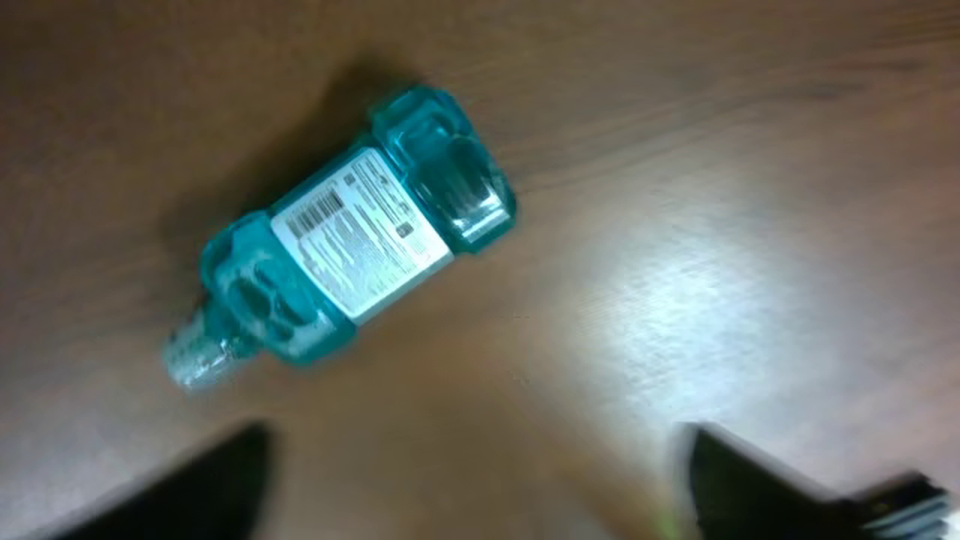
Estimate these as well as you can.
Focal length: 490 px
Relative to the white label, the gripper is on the right.
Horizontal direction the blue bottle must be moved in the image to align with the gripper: right.
